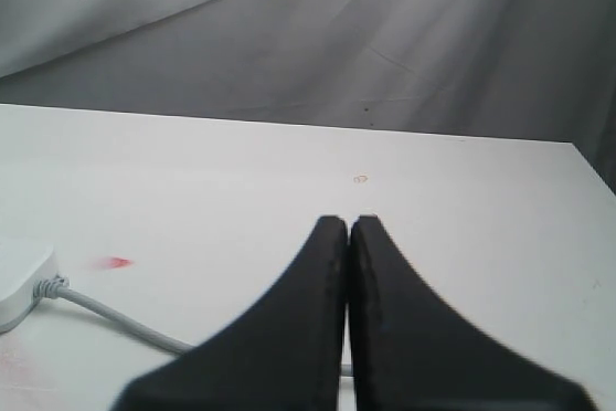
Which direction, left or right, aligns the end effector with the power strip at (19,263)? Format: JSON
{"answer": "left"}

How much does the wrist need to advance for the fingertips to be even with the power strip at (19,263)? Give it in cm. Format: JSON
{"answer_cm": 23.5}

